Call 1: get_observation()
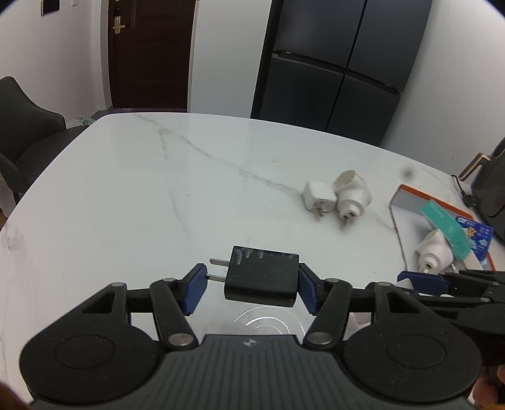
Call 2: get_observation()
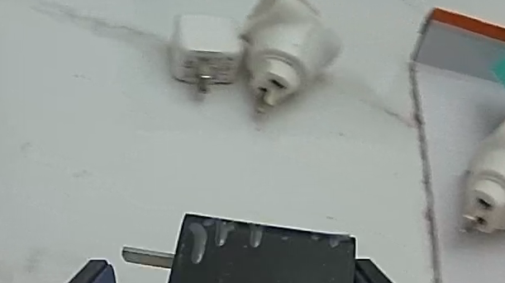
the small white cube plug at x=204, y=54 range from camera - 0.365 m
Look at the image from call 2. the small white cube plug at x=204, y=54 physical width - 0.045 m
